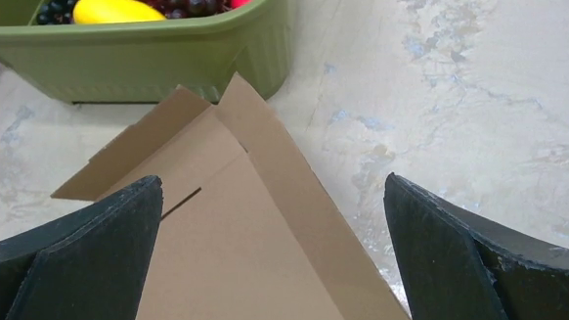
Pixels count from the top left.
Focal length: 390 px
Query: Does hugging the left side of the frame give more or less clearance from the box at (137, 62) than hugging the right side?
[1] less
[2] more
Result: 1
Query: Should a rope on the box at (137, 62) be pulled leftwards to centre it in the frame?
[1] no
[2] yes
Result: 1
